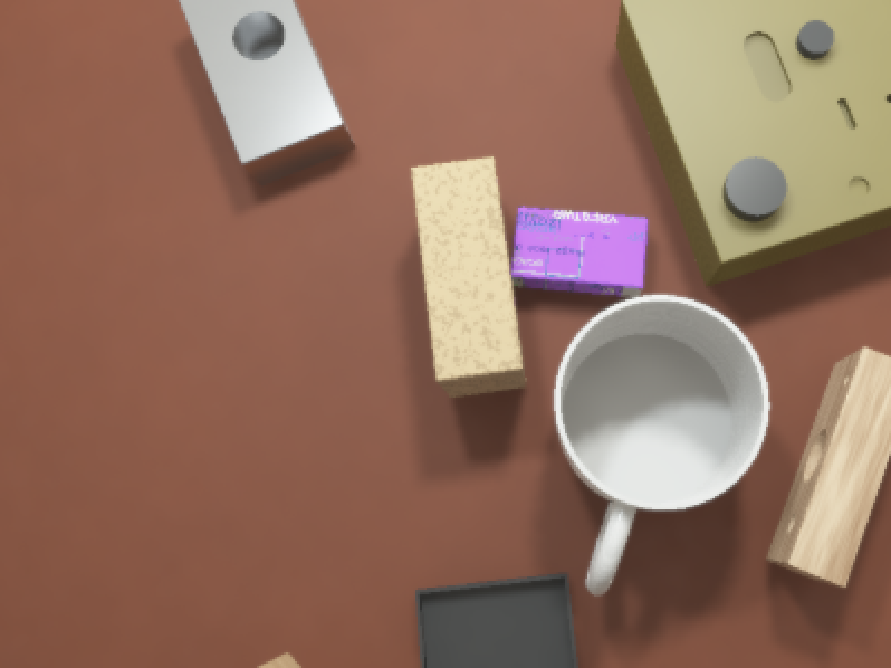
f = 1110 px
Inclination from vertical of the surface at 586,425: 90°
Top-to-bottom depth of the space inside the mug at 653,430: 8.3 centimeters
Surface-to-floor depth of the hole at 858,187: 0.3 centimeters
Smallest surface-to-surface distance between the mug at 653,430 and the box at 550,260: 1.7 centimeters
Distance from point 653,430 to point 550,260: 10.0 centimeters
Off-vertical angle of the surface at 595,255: 90°
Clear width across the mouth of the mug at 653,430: 8.7 centimeters
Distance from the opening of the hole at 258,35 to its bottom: 3.4 centimeters
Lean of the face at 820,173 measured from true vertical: 90°
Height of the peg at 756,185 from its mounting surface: 1.2 centimeters
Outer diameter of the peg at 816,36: 1.7 centimeters
